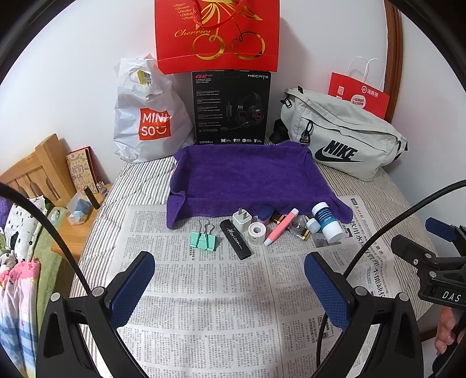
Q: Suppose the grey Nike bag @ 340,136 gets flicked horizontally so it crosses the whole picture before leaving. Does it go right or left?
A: left
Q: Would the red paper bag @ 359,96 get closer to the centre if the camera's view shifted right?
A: yes
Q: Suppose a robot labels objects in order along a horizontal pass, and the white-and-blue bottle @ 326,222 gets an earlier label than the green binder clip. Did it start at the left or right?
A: right
